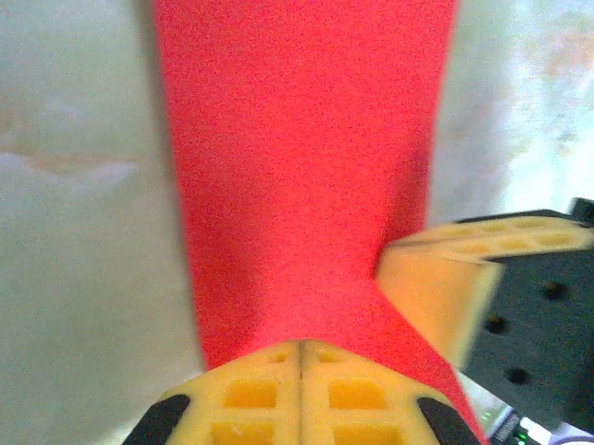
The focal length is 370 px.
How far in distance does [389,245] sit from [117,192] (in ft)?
0.310

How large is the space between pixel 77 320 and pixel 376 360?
11.4 centimetres

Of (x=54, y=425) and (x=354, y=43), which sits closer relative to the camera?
(x=54, y=425)

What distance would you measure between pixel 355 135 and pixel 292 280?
4.6 centimetres

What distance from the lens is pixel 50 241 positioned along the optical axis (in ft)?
0.210

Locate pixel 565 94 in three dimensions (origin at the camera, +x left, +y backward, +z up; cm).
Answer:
(-15.9, -21.4, 7.6)

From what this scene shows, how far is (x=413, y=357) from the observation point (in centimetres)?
17.0

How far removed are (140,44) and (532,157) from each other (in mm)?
216

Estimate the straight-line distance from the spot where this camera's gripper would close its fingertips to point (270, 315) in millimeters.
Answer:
14

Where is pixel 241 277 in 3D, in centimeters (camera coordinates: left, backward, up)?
(1.4, -9.4, -1.4)

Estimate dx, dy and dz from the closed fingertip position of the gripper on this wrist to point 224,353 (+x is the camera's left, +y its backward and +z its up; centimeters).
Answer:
(2.1, -0.2, -0.6)

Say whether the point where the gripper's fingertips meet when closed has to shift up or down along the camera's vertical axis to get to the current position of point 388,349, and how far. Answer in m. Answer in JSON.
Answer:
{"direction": "down", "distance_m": 0.024}

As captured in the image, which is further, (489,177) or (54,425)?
(489,177)

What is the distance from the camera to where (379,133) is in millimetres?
114

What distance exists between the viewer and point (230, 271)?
0.091 m

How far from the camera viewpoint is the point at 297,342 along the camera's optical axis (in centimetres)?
8.7

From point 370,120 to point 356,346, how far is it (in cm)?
7.9

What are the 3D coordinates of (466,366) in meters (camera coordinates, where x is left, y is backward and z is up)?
(-0.051, -0.108, -0.043)

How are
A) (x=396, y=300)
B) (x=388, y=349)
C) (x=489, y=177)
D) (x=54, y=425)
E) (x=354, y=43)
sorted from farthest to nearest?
(x=489, y=177)
(x=388, y=349)
(x=396, y=300)
(x=354, y=43)
(x=54, y=425)

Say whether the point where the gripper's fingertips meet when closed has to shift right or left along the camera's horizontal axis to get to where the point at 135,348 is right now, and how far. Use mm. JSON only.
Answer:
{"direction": "left", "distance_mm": 37}

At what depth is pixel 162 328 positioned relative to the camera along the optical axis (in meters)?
0.084

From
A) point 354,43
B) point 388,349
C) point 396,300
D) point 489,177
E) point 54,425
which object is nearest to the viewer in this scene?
point 54,425

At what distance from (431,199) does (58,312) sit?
0.128 m

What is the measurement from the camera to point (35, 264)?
0.209ft

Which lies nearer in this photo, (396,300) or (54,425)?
(54,425)

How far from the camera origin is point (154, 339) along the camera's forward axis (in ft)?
0.272

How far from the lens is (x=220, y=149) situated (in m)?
0.080
